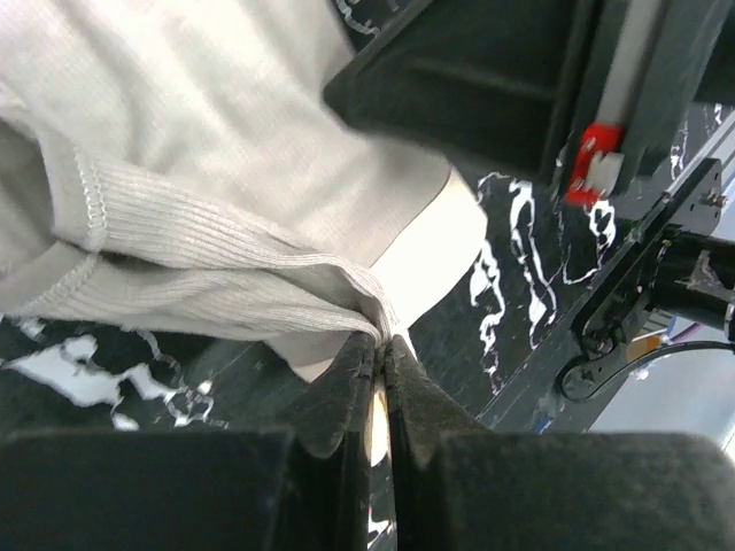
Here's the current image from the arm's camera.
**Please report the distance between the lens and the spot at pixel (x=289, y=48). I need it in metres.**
0.158 m

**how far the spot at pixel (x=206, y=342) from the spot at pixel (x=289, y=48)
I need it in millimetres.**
101 mm

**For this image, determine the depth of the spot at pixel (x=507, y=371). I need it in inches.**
11.6 in

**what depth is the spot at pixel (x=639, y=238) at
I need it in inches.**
13.8 in

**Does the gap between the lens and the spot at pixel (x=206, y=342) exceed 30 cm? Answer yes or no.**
no

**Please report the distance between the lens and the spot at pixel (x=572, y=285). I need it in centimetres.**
31.1 cm

